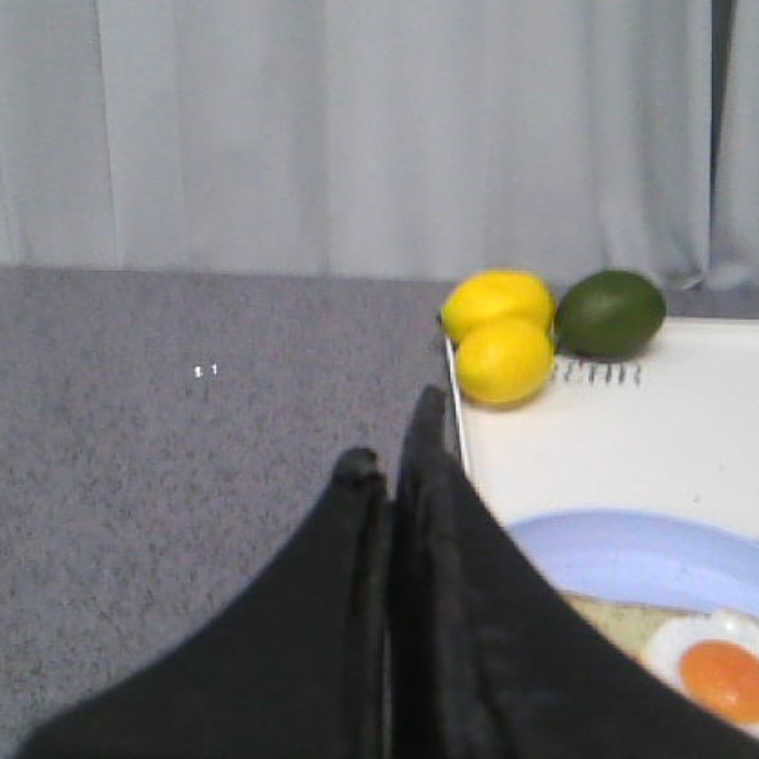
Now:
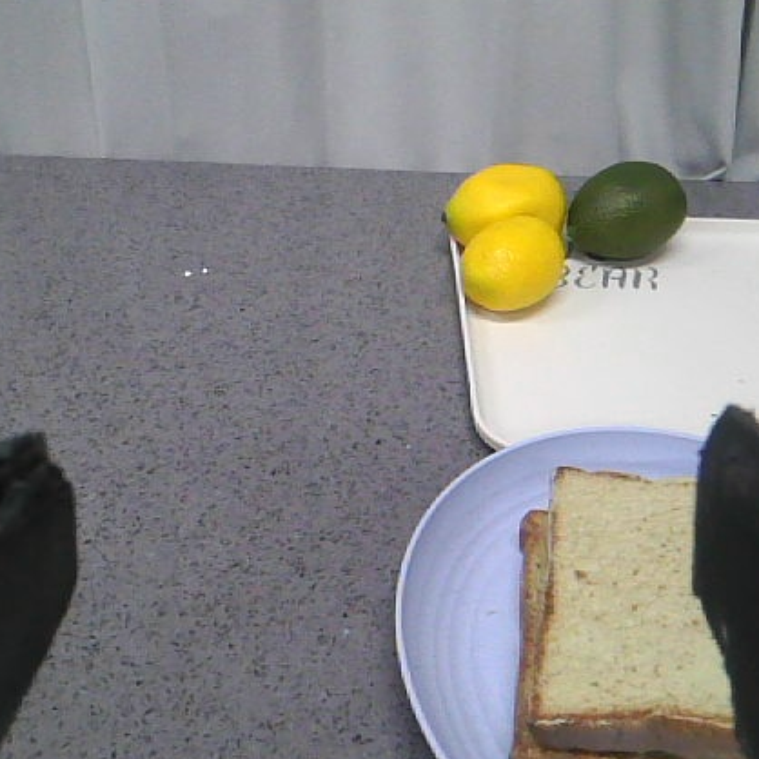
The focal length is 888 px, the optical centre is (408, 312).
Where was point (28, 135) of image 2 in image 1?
[51, 248]
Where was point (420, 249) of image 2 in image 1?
[417, 348]
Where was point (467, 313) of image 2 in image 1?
[462, 405]
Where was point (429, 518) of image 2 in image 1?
hidden
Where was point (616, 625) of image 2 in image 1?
hidden
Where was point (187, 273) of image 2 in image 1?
[198, 370]
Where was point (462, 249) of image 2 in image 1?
[456, 348]
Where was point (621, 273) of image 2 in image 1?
[607, 368]
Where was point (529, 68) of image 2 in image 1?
[516, 185]
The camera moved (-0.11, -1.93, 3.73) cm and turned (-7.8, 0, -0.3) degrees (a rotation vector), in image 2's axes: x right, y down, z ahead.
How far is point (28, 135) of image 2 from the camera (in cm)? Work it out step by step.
Match in image 1: (51, 248)
Lens distortion: small
With the camera's turn undone = (51, 248) rotated by (7.8, 0, 0.3) degrees = (45, 123)
Parallax in x = 45 - 28 = 17 px
Pixels from centre = 45 - 408 = -363 px
Depth = (focal length * move right - pixels from centre * move ahead) / parallax = (888 * (-0.11) - (-363) * 3.73) / 17 = (-97.68 - (-1353.99)) / 17 = 1256.31 / 17 = 73.9 cm
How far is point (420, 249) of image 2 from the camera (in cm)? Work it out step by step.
Match in image 1: (417, 348)
Lens distortion: small
With the camera's turn undone = (417, 348) rotated by (7.8, 0, 0.3) degrees = (417, 227)
Parallax in y = 227 - 249 = -22 px
Pixels from centre = 227 - 312 = -85 px
Depth = (focal length * move down - pixels from centre * move ahead) / parallax = (888 * (-1.93) - (-85) * 3.73) / (-22) = (-1713.84 - (-317.05)) / (-22) = -1396.79 / (-22) = 63.5 cm
